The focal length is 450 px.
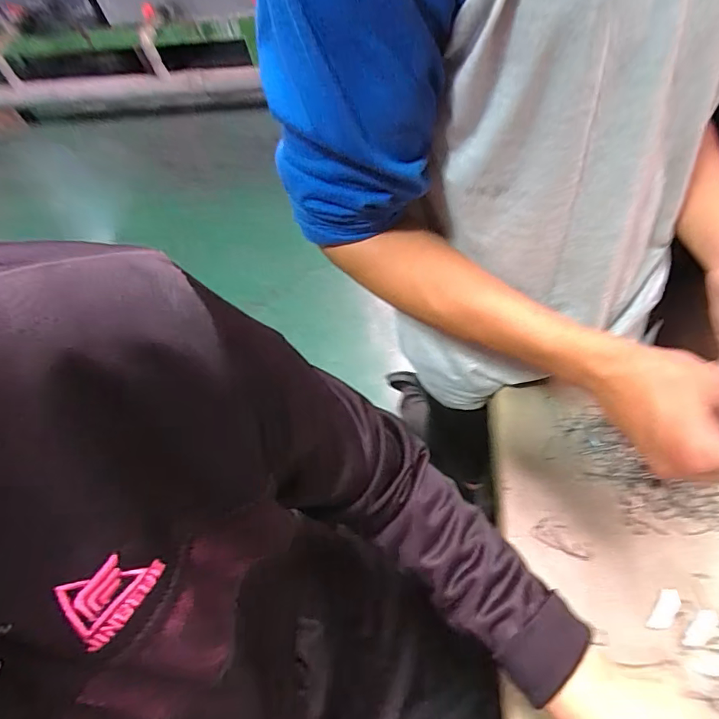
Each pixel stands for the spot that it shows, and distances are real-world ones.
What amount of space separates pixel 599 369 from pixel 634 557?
0.742 ft

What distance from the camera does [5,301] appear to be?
0.15 meters

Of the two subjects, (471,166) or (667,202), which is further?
(667,202)

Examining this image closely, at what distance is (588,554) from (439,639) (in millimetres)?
245

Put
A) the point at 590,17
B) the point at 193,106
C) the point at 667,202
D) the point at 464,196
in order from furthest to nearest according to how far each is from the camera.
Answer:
1. the point at 193,106
2. the point at 667,202
3. the point at 464,196
4. the point at 590,17

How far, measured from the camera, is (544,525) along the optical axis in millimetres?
428

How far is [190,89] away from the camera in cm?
234.5

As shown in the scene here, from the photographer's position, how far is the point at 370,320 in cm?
164.3

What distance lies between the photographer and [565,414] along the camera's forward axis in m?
0.48

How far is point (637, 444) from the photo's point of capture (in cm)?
29.5

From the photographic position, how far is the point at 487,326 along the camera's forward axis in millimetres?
327

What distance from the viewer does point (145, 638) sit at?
195 mm

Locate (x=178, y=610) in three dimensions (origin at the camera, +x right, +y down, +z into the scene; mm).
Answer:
(-74, 105, 203)

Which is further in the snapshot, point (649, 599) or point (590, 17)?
point (649, 599)

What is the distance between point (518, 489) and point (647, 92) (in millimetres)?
358

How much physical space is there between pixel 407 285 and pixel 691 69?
229mm

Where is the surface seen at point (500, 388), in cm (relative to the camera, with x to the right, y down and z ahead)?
(16.6, 3.3, 50.9)

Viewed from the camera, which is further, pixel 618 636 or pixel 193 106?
pixel 193 106

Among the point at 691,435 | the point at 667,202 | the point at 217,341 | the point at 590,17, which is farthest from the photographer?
the point at 667,202

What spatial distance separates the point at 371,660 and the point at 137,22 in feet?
9.15

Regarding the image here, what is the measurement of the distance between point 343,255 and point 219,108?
2.47 metres

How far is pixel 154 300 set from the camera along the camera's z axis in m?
0.17

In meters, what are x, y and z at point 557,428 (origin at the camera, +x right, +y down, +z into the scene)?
(0.221, 0.076, 0.478)
